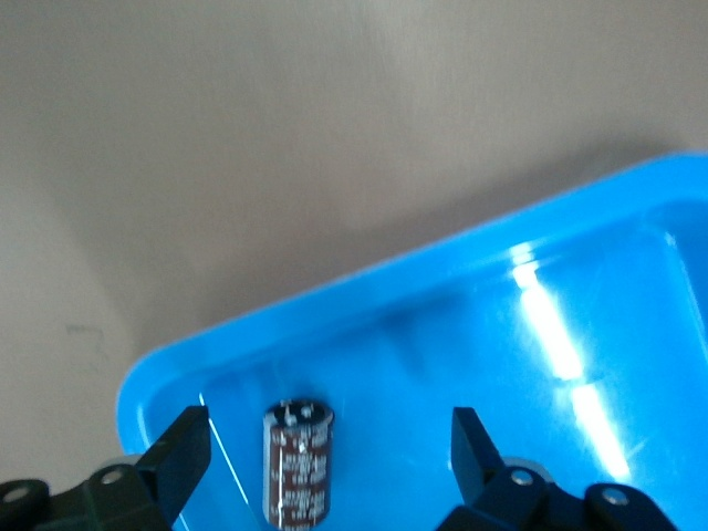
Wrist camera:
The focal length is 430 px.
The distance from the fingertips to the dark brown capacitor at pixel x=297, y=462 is 0.026 meters.
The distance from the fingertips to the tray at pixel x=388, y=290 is 0.061 meters.
